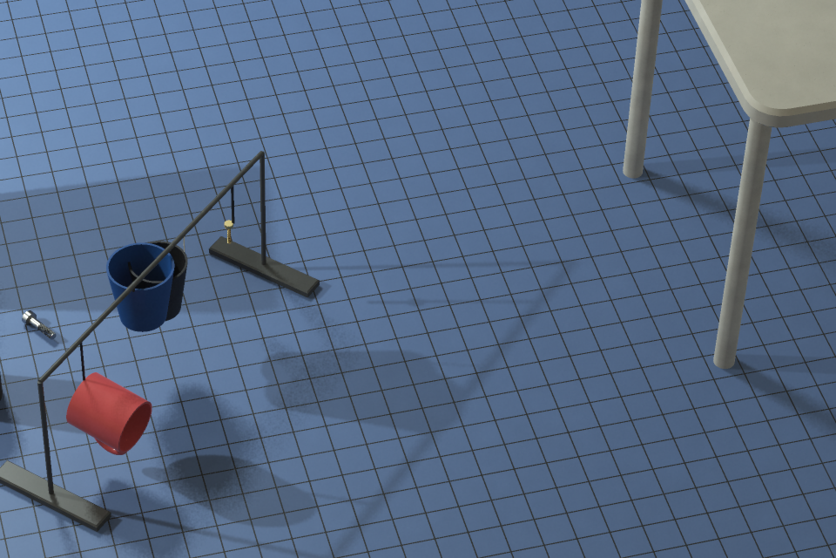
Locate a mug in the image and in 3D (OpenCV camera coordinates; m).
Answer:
(109, 413), at (-0.378, 0.165, 3.345)

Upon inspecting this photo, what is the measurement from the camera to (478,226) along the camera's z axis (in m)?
3.788

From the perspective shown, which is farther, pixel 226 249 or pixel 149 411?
pixel 226 249

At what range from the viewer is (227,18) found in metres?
4.091

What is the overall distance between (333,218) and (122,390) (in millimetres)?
537

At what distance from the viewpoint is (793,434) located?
11.581 ft

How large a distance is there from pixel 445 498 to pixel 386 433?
0.131 meters

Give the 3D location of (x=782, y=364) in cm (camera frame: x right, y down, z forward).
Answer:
(48.2, 11.3, 361.7)

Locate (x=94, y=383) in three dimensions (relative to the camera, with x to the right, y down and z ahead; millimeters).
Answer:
(-398, 128, 3366)

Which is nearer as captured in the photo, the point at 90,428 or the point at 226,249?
the point at 90,428

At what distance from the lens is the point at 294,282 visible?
3.683m

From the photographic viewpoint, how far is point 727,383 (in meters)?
3.591

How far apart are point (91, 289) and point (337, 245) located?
0.343 meters

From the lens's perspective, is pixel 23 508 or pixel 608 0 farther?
pixel 608 0

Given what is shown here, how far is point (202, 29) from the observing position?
13.359ft

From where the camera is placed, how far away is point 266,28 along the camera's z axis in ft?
13.377

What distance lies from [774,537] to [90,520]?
2.789 ft

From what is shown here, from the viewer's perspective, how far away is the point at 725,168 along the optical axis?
388.6cm
